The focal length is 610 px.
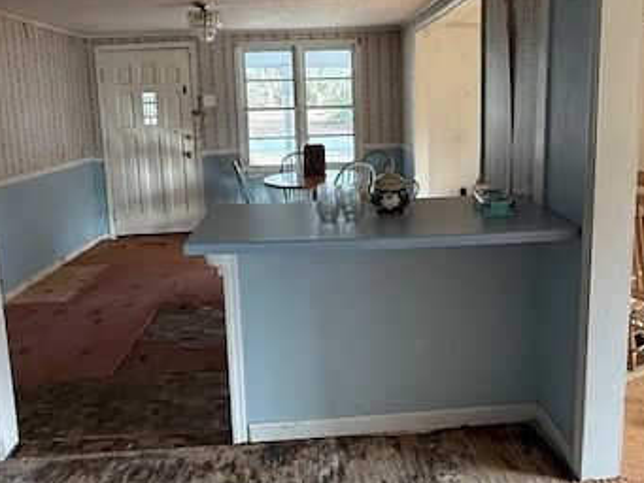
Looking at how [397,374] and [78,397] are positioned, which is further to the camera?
[78,397]

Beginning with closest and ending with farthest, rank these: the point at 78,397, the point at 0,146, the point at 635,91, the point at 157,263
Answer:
the point at 635,91, the point at 78,397, the point at 0,146, the point at 157,263

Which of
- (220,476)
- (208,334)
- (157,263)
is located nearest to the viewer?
(220,476)

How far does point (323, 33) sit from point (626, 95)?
14.8ft

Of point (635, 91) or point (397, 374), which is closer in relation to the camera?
point (635, 91)

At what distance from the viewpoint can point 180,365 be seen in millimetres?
3349

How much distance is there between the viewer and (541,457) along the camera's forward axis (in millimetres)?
2353

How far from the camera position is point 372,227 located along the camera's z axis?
2.23 m

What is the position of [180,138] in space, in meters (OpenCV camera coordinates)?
(-1.41, -1.05, 6.27)

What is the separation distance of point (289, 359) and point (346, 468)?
18.6 inches

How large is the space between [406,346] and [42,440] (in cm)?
156

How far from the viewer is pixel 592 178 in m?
1.94

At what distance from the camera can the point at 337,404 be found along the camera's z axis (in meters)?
2.59

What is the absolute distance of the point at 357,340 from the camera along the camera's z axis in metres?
2.55

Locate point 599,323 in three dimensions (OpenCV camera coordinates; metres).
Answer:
(0.95, 0.28, 2.05)

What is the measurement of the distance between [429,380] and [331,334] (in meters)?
0.46

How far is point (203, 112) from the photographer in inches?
245

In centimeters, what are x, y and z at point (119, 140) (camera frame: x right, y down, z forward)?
(-199, -101, 623)

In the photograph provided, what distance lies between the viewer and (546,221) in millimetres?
2145

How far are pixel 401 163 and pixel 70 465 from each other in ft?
14.4

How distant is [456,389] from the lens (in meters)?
2.59

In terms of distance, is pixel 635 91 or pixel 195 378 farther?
pixel 195 378

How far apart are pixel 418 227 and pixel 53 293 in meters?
3.40
